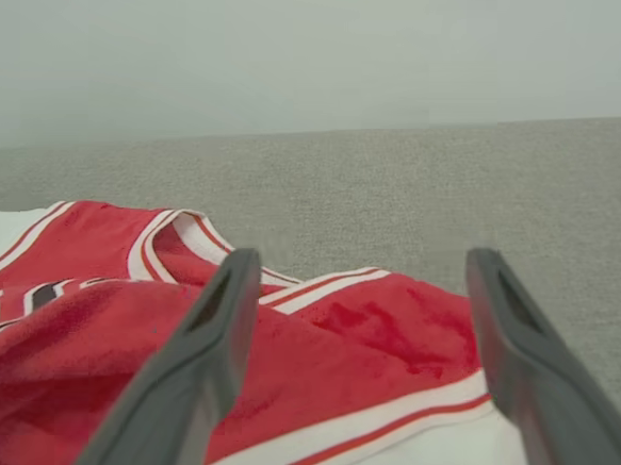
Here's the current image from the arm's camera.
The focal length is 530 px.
The spot at (287, 96) is at a depth of 60.3 centimeters.
In this photo, of the spot at (53, 339) and the spot at (197, 427), the more distant one is the spot at (53, 339).
A string stretched from the spot at (53, 339) to the spot at (287, 96) would measure 48.2 centimeters.
From the spot at (197, 427) to the spot at (460, 189) it is 29.4 centimeters.
The direct distance between the spot at (460, 196) and the spot at (102, 95) works out to 46.2 centimeters.
In the comparison between the spot at (460, 196) and the spot at (342, 60), the closer to the camera is the spot at (460, 196).
The estimated depth of the spot at (102, 95) from the camera is 62.1 centimeters.
